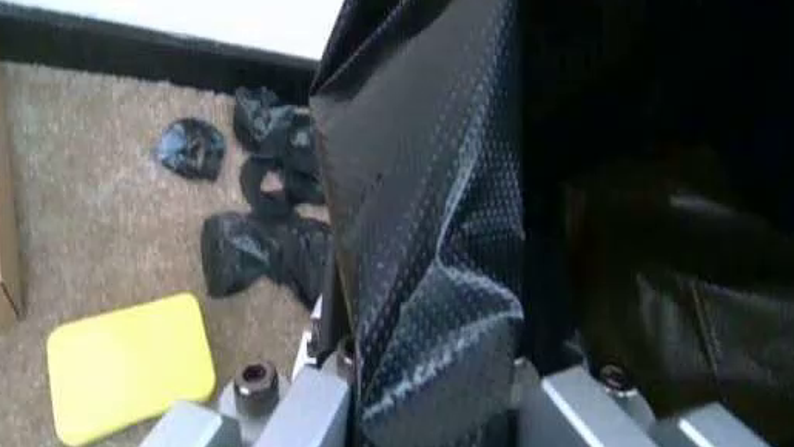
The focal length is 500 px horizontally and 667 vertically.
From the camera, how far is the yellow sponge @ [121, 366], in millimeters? About 375 mm from the camera.
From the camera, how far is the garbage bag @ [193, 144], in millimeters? About 494 mm from the camera.
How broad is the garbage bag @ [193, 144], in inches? Looks like 2.3 in.
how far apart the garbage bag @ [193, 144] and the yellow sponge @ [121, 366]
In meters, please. Roughly 0.185 m in a straight line.
